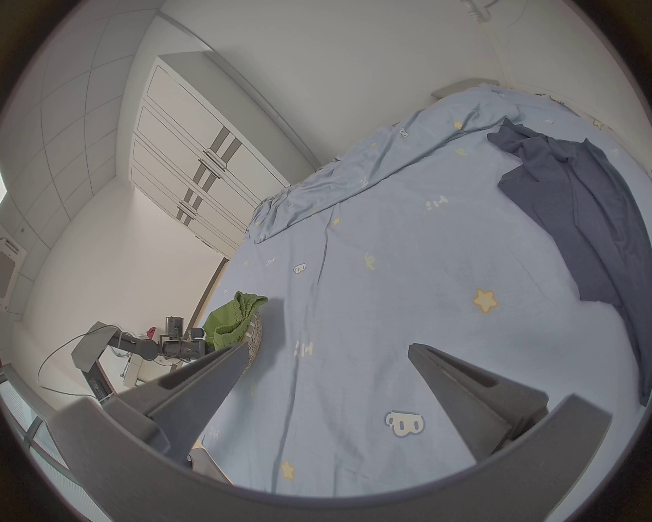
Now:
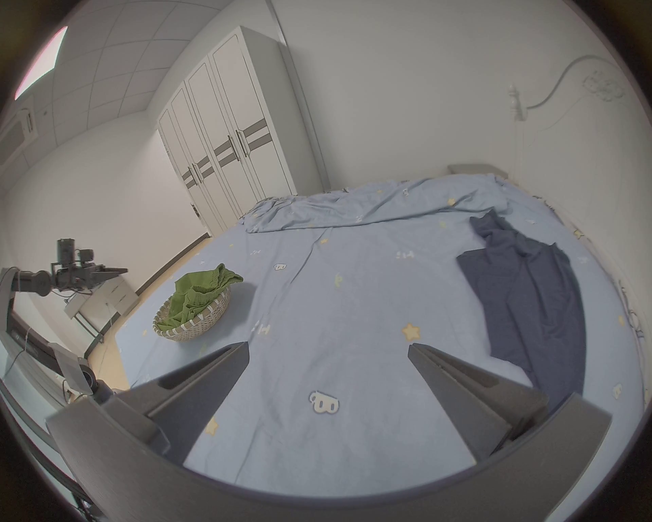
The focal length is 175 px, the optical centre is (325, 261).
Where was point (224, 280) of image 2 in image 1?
[247, 308]
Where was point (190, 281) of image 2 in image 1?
[217, 319]
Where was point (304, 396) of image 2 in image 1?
[379, 420]
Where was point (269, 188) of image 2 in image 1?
[260, 190]
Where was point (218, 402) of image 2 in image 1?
on the gripper
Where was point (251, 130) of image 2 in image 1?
[218, 144]
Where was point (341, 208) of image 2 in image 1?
[340, 178]
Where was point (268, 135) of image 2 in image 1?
[235, 140]
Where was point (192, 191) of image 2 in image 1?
[191, 226]
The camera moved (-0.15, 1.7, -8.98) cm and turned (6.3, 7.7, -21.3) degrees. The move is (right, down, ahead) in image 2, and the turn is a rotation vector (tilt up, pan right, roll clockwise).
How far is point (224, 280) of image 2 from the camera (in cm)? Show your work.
In image 1: (247, 308)
Lens distortion: too large to triangulate
Depth by eye ≈ 45.9 cm
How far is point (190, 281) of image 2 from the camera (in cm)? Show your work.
In image 1: (217, 319)
Lens distortion: too large to triangulate
Depth by eye ≈ 52.4 cm
